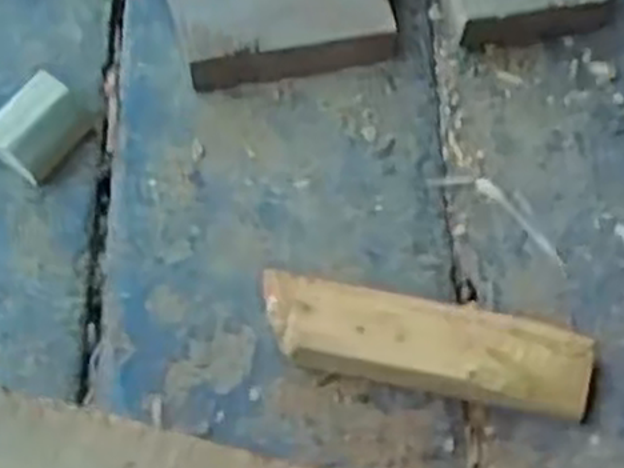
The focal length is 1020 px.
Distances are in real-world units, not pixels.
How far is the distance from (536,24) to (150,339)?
336mm

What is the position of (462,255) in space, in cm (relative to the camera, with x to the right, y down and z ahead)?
(9.6, 1.4, 65.8)

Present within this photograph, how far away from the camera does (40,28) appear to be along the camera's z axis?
688mm

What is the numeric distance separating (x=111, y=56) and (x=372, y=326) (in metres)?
0.272

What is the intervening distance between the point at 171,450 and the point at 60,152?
0.289 meters

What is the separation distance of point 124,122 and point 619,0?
1.166 feet

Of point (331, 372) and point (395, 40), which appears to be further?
point (395, 40)

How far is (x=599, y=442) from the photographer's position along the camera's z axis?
24.08 inches

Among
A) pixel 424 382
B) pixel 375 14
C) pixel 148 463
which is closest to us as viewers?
pixel 148 463

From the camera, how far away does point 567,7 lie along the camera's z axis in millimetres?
693

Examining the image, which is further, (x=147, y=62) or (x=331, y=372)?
(x=147, y=62)

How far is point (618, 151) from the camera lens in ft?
2.256

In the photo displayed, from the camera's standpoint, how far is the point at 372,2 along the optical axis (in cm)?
67.0

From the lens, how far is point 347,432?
0.599m

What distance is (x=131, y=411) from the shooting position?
59.7 centimetres

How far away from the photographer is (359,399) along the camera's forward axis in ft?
1.993

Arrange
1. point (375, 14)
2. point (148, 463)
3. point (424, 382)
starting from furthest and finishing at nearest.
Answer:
point (375, 14), point (424, 382), point (148, 463)

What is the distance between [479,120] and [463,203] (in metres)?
0.065

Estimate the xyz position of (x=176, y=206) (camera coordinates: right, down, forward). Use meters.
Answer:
(-0.087, -0.018, 0.650)

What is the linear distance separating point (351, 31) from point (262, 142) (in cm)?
9.3

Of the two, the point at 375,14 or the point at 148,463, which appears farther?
the point at 375,14

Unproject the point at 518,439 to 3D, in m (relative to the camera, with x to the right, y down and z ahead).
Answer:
(0.122, 0.122, 0.612)

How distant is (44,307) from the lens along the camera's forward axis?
62.3cm
